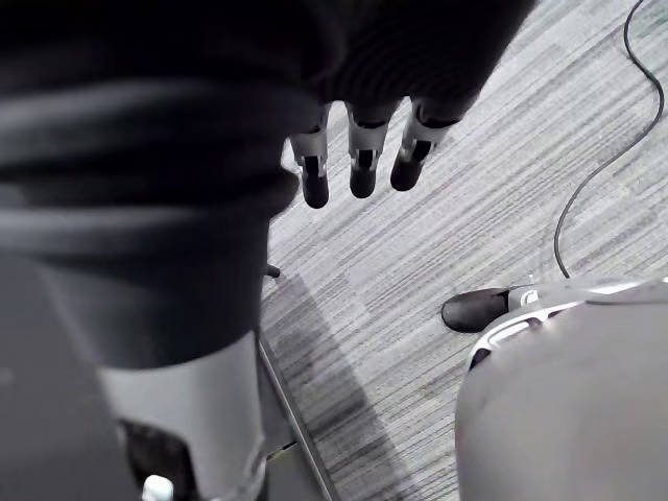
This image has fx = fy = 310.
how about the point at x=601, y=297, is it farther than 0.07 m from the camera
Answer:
yes
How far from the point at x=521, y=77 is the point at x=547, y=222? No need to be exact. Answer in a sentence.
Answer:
The Euclidean distance from the point at x=547, y=222 to the point at x=521, y=77 measures 0.31 m.
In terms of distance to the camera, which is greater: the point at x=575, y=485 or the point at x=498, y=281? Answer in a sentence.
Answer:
When the point at x=575, y=485 and the point at x=498, y=281 are compared by camera distance, the farther is the point at x=498, y=281.
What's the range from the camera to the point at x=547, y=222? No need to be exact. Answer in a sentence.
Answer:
The depth of the point at x=547, y=222 is 0.56 m.
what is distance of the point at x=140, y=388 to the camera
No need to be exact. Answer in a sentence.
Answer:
By my estimate, the point at x=140, y=388 is 0.06 m from the camera.
